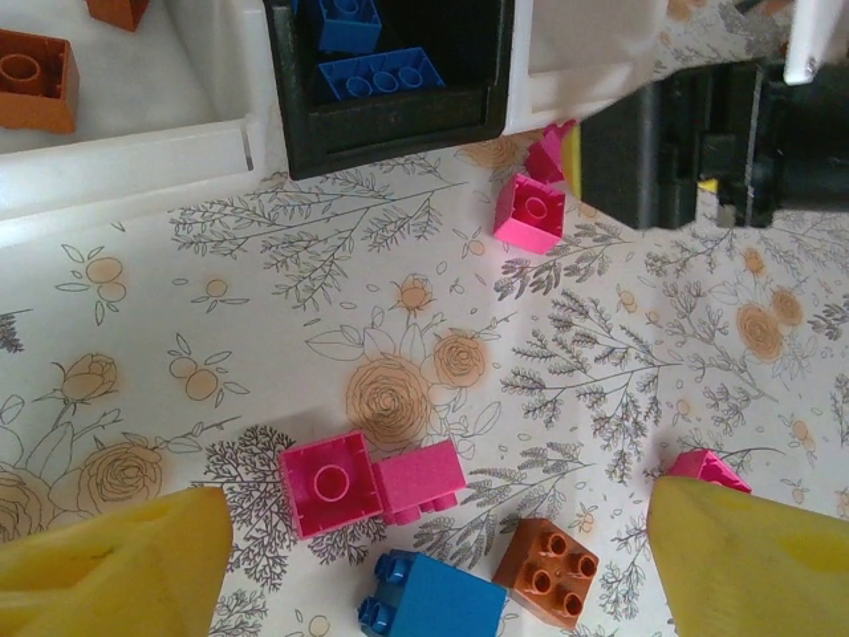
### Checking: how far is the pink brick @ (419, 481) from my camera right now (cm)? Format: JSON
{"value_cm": 19.2}

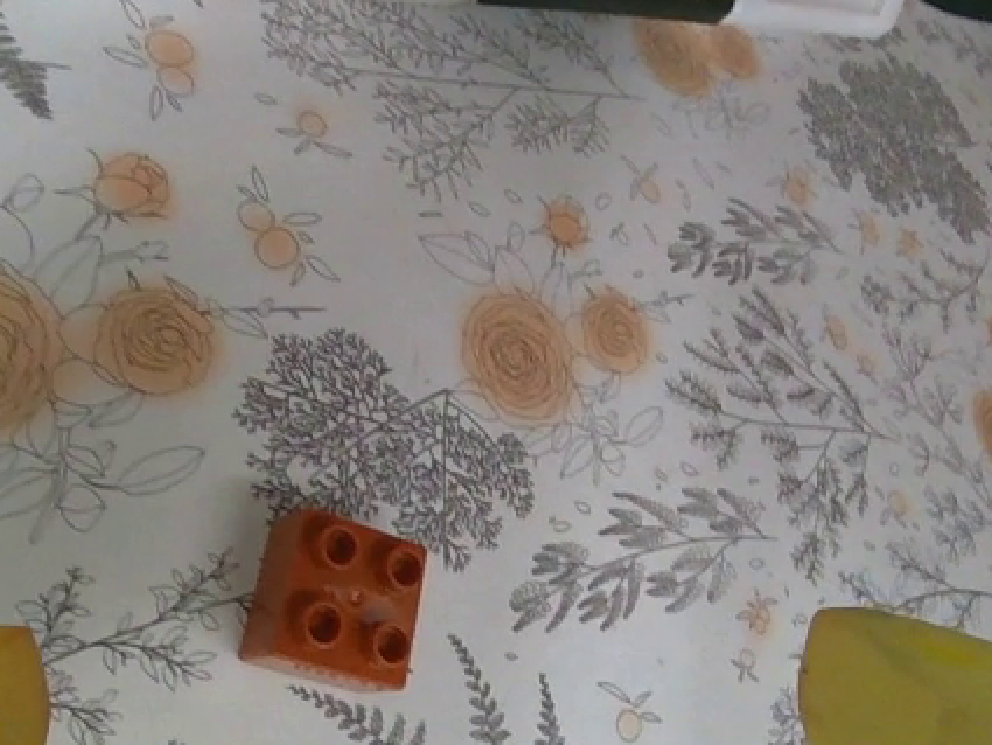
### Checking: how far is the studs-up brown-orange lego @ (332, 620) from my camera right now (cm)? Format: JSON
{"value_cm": 18.6}

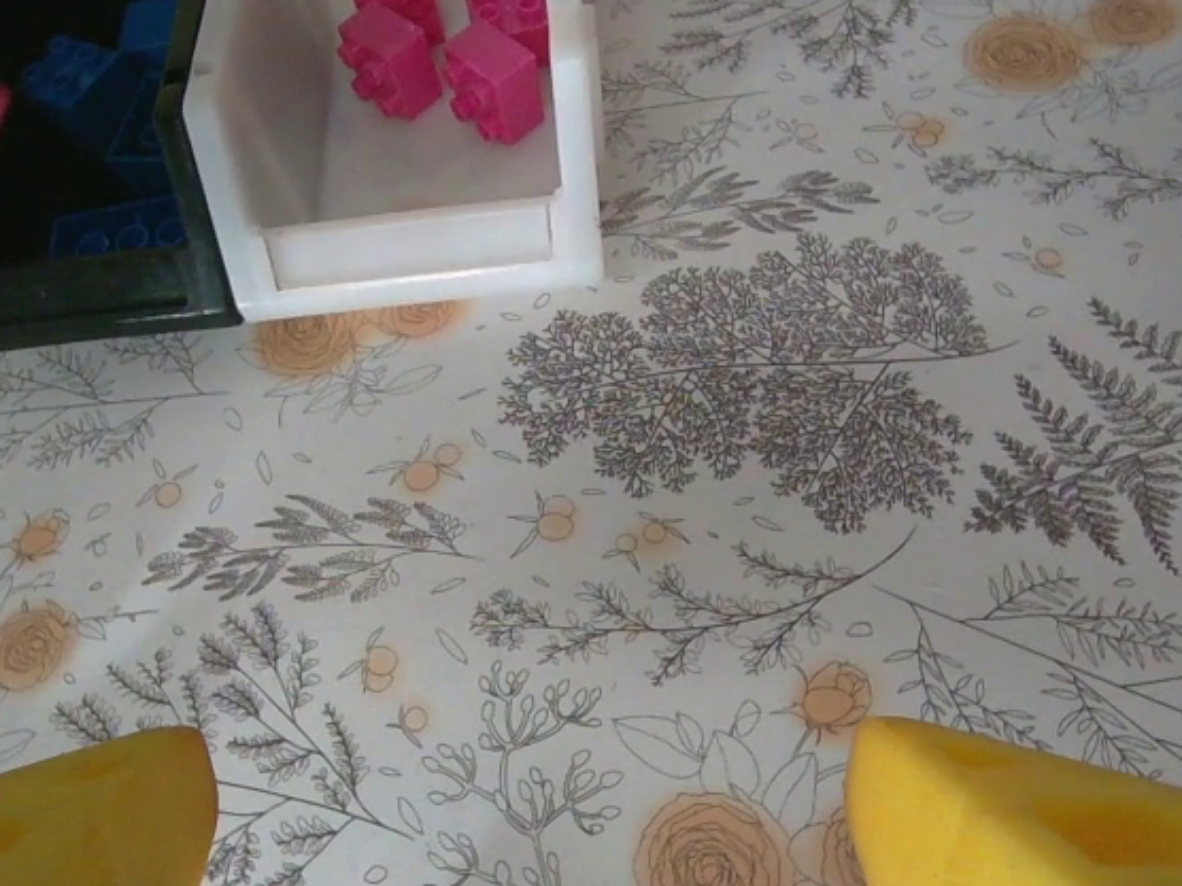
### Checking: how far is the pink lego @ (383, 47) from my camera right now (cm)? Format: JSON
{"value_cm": 31.2}

